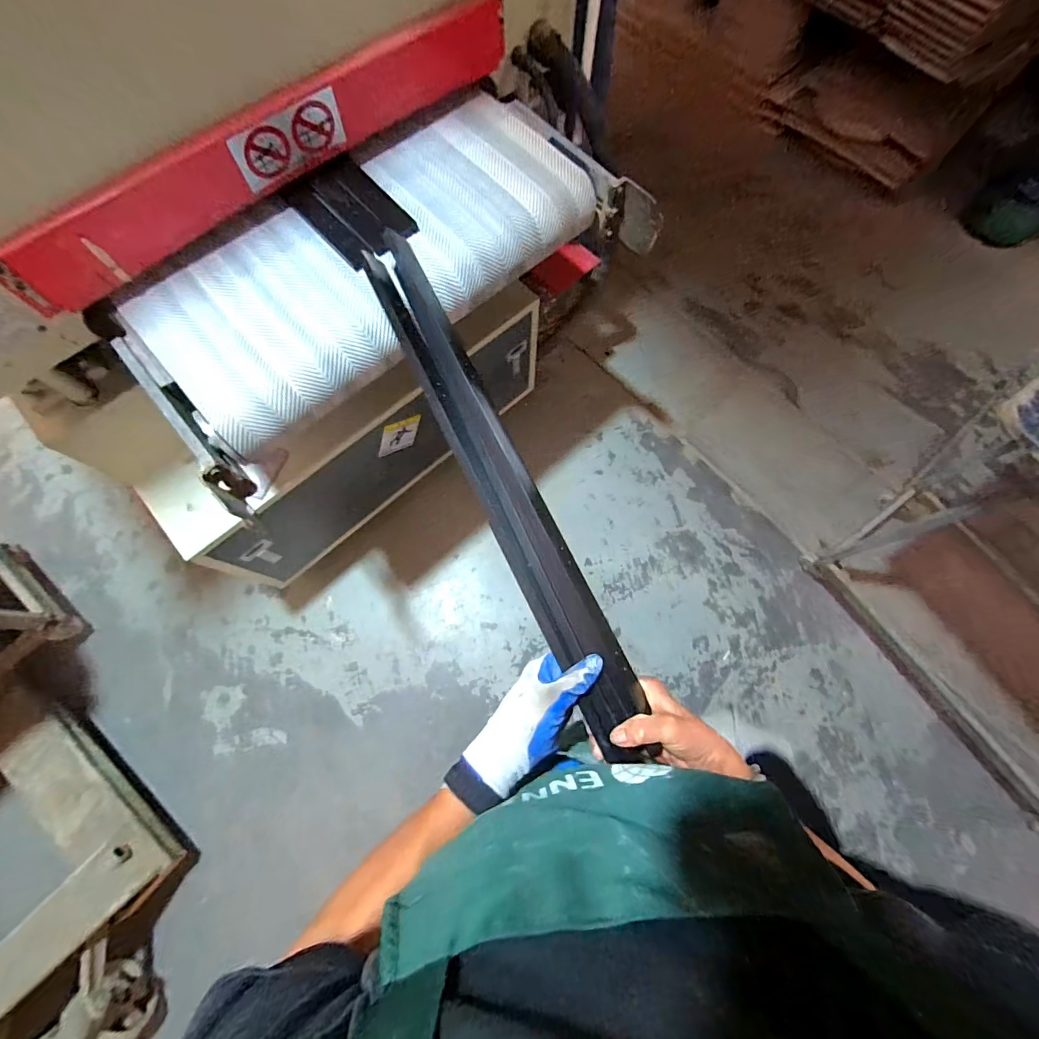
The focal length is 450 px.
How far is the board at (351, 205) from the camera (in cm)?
73.3
